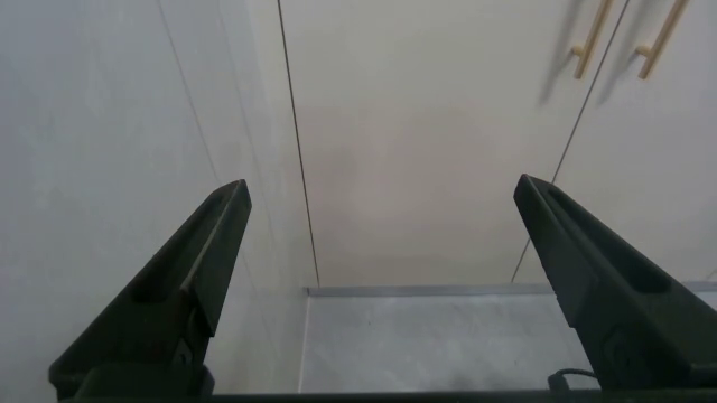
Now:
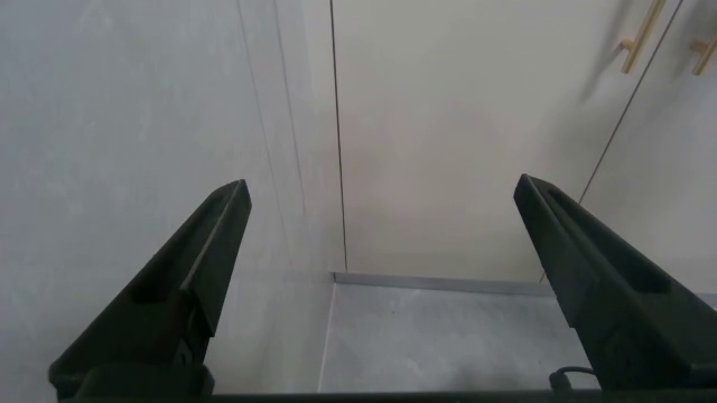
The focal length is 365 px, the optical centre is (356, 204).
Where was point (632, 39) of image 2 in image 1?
[582, 46]
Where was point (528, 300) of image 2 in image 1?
[502, 301]
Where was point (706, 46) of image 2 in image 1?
[650, 50]
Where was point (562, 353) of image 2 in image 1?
[537, 353]
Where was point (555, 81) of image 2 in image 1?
[511, 88]
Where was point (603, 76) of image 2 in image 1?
[557, 82]
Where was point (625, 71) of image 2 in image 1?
[578, 76]
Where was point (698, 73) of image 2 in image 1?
[644, 77]
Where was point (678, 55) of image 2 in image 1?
[626, 59]
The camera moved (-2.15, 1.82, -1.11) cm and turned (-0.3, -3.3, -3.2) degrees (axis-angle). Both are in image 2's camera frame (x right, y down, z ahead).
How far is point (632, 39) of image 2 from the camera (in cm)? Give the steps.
Same point in image 1: (582, 46)
Lens distortion: small
Corrected for the turn = (582, 46) rotated by (0.3, 3.3, 3.2) degrees = (622, 51)
Disparity in y = 51 - 39 = 12 px
Pixels from centre = 51 - 204 = -153 px
Depth = (focal length · move down - pixels from centre · move ahead) / disparity = (365 · 1.82 - (-153) · (-1.11)) / 12 = (664.3 - 169.83) / 12 = 494.47 / 12 = 41.2 cm
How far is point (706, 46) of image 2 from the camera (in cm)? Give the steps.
Same point in image 1: (650, 50)
Lens distortion: small
Corrected for the turn = (650, 50) rotated by (0.3, 3.3, 3.2) degrees = (696, 58)
Disparity in y = 58 - 46 = 12 px
Pixels from centre = 58 - 204 = -146 px
Depth = (focal length · move down - pixels from centre · move ahead) / disparity = (365 · 1.82 - (-146) · (-1.11)) / 12 = (664.3 - 162.06) / 12 = 502.24 / 12 = 41.9 cm
